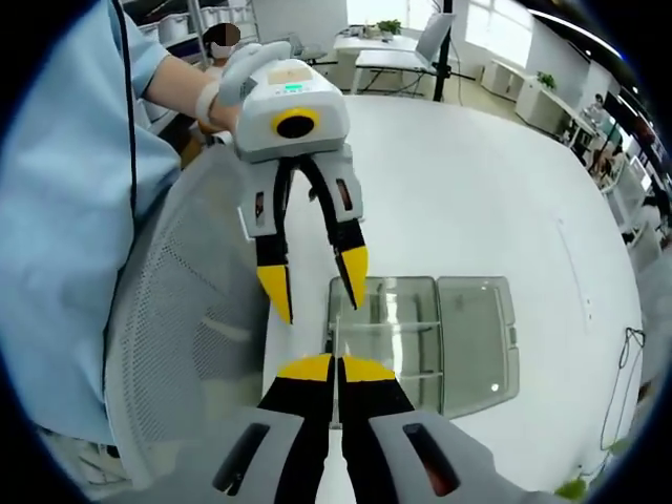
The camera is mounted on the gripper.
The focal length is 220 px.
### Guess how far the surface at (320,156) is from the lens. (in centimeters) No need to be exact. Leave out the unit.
16

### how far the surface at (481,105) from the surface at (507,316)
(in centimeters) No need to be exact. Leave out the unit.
334

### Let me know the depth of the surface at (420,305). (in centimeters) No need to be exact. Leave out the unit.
26

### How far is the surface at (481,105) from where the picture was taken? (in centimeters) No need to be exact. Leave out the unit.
204

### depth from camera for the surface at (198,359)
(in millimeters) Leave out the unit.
214

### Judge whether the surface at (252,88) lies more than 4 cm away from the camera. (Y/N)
Y

